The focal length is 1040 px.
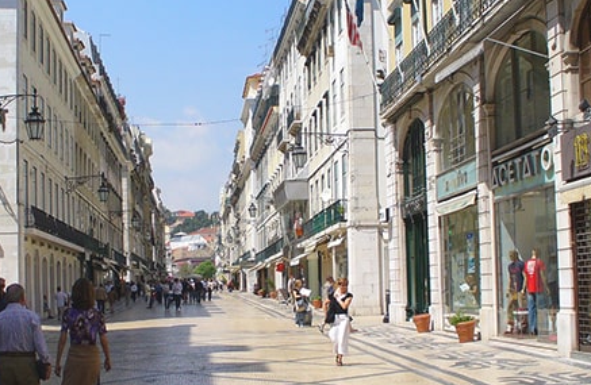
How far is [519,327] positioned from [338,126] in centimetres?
2241

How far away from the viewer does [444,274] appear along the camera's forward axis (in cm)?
2656

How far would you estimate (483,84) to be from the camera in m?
22.1

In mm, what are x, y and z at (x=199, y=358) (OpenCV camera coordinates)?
(-1831, 3169, 19816)

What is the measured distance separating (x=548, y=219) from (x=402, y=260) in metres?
12.3

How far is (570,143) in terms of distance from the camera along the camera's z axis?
1715 cm

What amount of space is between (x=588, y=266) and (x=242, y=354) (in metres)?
7.26

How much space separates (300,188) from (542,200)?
35.1 meters

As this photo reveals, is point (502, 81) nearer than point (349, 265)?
Yes

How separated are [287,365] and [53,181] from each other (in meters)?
31.8

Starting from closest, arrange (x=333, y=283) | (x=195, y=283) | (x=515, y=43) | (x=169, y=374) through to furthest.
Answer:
(x=169, y=374)
(x=515, y=43)
(x=333, y=283)
(x=195, y=283)

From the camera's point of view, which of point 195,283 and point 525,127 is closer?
point 525,127

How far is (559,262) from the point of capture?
1777 centimetres

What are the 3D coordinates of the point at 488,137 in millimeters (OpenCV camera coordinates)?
(4141, -1189, 22322)

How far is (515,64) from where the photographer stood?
20.7 metres

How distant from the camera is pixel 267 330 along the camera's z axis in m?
30.7

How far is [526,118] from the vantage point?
20278mm

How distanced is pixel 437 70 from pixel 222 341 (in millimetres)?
8363

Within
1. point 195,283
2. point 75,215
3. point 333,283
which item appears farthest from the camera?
point 195,283

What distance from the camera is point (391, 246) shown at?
32.0 metres

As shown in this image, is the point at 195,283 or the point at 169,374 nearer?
the point at 169,374

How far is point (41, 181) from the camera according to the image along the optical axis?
4382 centimetres

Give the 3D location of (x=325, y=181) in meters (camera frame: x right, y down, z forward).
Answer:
(1.36, -0.50, 47.63)
